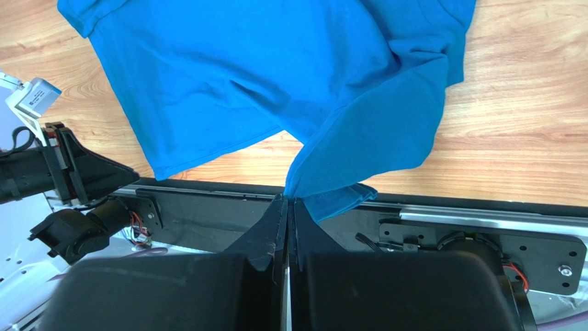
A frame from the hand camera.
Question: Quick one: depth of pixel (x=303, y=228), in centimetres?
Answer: Its depth is about 9.6 centimetres.

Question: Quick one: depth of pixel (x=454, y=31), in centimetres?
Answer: Its depth is about 26.7 centimetres.

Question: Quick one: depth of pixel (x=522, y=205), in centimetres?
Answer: Its depth is about 30.8 centimetres.

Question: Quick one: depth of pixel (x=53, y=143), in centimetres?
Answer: Its depth is about 35.5 centimetres.

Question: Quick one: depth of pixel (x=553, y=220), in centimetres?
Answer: Its depth is about 30.0 centimetres.

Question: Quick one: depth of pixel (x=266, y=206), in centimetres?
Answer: Its depth is about 45.5 centimetres.

